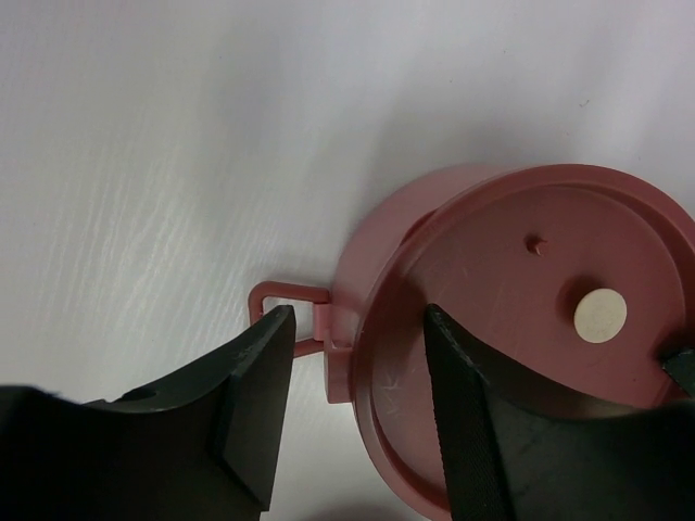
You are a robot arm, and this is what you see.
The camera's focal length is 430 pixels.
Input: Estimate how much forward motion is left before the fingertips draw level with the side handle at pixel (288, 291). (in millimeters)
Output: 35 millimeters ahead.
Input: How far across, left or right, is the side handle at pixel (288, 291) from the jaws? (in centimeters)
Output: Should be 3.2 centimeters left.
